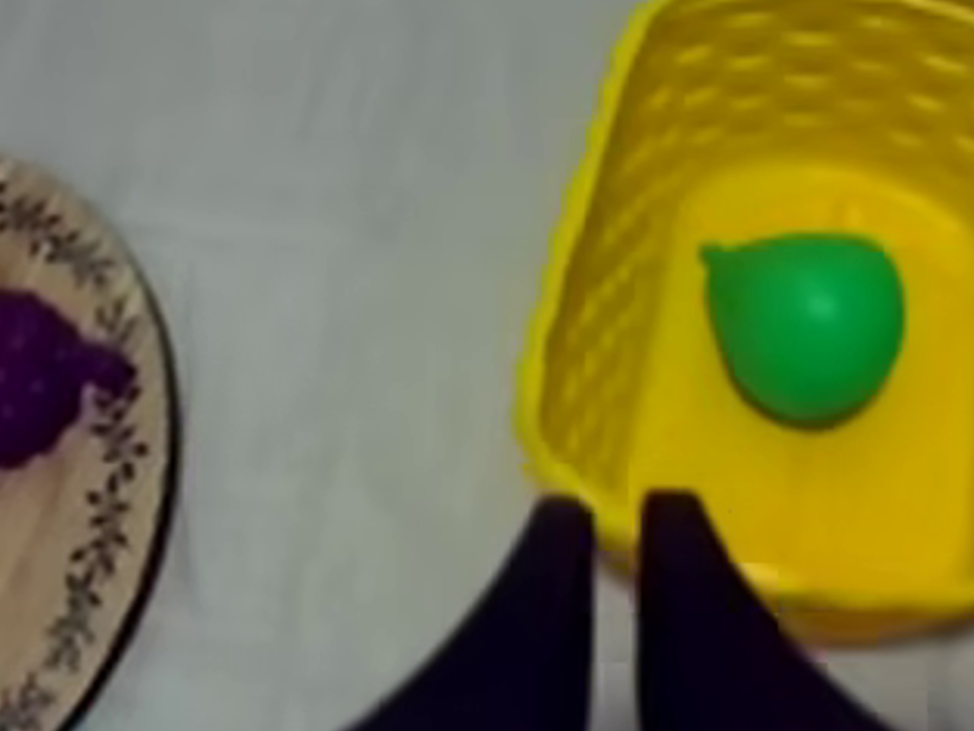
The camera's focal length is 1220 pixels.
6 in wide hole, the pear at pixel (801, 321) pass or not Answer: yes
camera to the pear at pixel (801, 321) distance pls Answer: roughly 15.3 in
